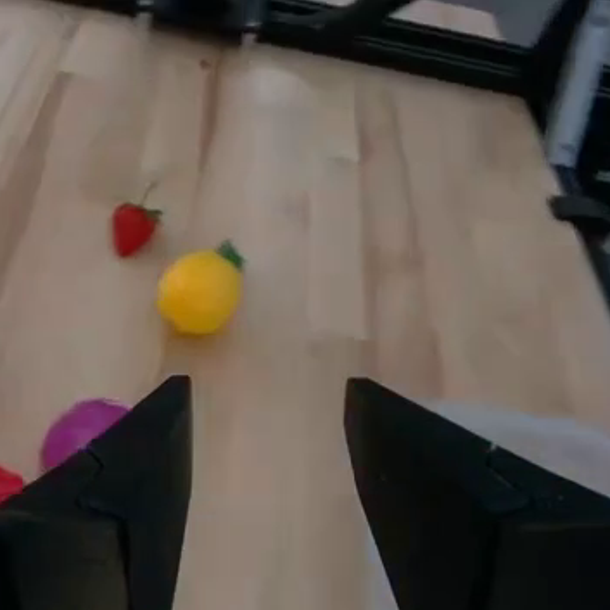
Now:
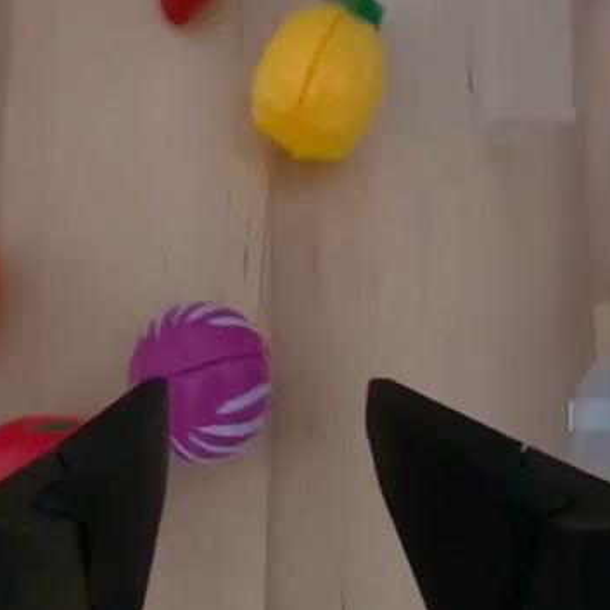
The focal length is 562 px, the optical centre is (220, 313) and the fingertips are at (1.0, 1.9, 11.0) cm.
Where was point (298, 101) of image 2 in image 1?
[182, 293]
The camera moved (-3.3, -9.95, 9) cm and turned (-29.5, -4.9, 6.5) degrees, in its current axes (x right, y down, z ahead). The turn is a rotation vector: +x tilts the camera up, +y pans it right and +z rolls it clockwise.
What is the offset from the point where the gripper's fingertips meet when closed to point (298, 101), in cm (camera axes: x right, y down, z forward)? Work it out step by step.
Match in image 1: (182, 293)
Lens distortion: small
Without the rotation = (182, 293) rotated by (29.5, 4.9, -6.5) degrees = (208, -28)
Shift in y = -28 − 101 = -129 px
Pixels from centre = -28 − 313 = -341 px
Depth = (focal length × move down − pixels from centre × move ahead) / shift = (562 × (-9.95) − (-341) × 9) / (-129) = (-5591.9 − (-3069)) / (-129) = -2522.9 / (-129) = 19.6 cm
Right of the camera = (x − centre x) × depth / focal length = (298 − 220) × 19.6 / 562 = 2.7 cm
Down from the camera = (y − centre y) × depth / focal length = (101 − 313) × 19.6 / 562 = -7.4 cm
Offset = (right, down, depth) − fingertips = (2.7, -7.4, 19.6) − (1.0, 1.9, 11.0) = (1.7, -9.3, 8.6) cm
Would the fingertips close on that exact spot? no
